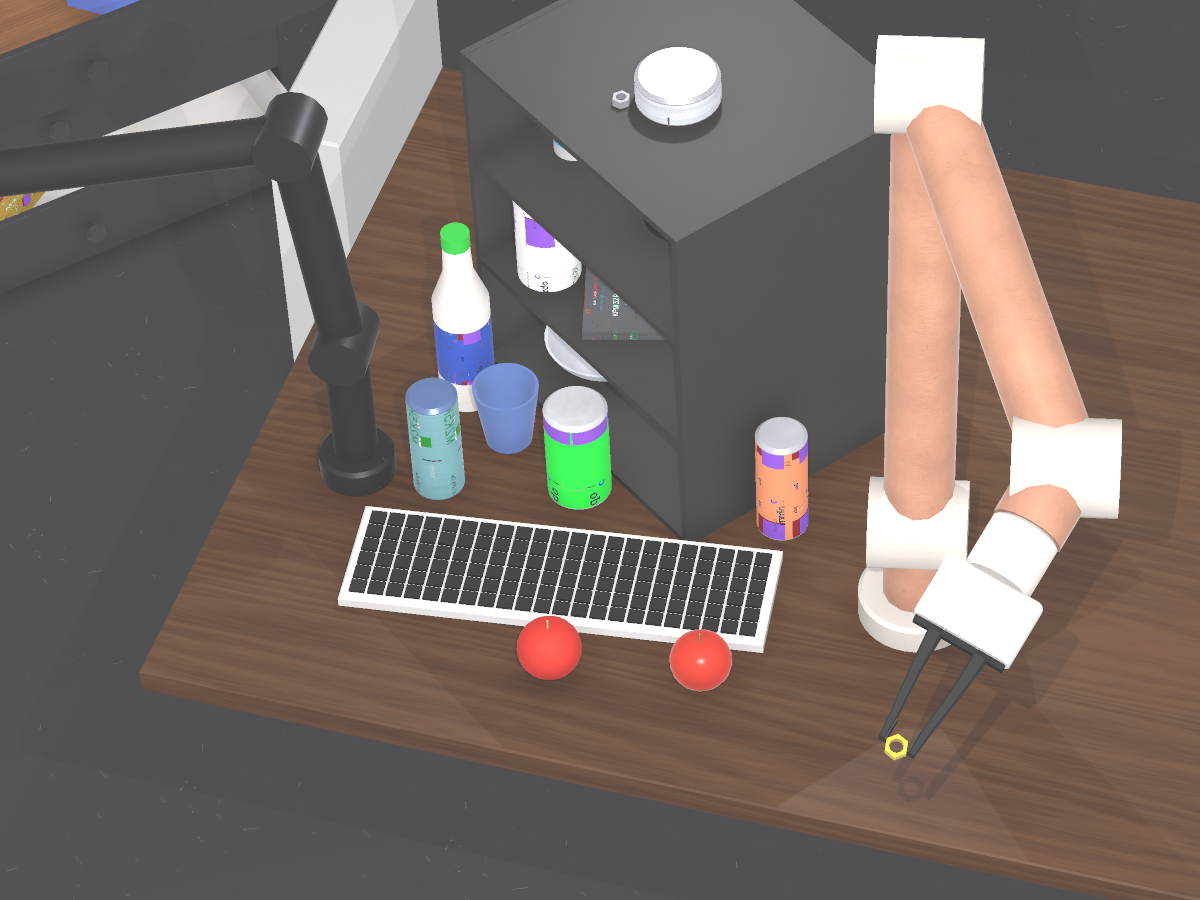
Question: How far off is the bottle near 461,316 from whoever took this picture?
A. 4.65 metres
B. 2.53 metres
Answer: A

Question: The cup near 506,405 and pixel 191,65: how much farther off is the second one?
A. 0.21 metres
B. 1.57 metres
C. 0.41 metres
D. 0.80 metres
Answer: B

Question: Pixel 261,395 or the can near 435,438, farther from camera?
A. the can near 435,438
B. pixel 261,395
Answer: B

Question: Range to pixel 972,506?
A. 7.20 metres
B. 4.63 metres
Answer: B

